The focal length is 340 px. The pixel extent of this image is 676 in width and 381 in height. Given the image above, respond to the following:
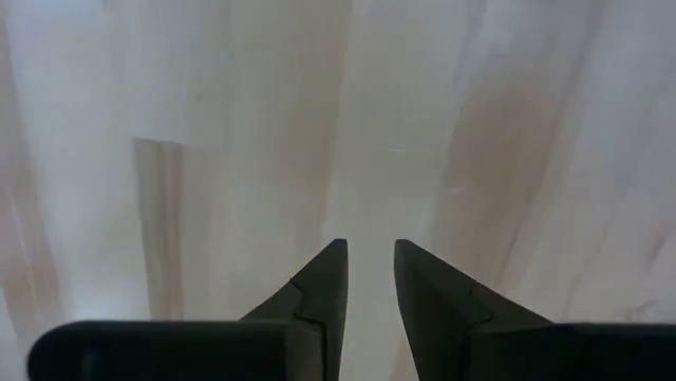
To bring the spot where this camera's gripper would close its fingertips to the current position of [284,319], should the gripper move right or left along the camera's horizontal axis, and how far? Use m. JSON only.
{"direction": "left", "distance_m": 0.020}

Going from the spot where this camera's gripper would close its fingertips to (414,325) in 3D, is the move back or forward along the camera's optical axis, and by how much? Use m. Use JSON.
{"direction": "back", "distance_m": 0.023}

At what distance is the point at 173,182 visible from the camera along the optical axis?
0.499 feet

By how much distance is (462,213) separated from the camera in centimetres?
13.8

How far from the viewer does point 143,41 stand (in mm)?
132

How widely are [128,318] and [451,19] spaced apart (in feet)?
0.69

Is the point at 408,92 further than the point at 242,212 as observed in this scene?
No

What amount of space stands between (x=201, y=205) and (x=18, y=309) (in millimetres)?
144

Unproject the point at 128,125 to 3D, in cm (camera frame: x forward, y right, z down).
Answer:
(14.6, -9.0, -2.9)

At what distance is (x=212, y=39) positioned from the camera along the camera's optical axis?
12.8cm

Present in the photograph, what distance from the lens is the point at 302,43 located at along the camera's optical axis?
4.90 inches

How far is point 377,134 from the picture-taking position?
132 mm

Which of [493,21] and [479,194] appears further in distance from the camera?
[479,194]

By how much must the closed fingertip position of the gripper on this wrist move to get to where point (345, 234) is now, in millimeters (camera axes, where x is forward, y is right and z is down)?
(40, -8, -1)

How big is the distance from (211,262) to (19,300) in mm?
127

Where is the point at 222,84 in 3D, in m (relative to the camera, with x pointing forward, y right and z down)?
(0.134, -0.046, -0.042)

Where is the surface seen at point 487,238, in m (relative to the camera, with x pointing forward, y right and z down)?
(0.140, 0.060, 0.019)

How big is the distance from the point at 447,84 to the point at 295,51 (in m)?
0.06

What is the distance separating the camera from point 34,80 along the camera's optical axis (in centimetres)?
14.5

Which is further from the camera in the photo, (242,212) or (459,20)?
(242,212)

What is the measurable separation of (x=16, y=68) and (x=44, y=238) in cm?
8.3

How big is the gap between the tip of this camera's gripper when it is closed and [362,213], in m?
0.04

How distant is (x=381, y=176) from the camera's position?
13.8 cm

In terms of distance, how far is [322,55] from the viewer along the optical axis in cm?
12.5

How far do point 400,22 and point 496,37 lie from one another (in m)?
0.03
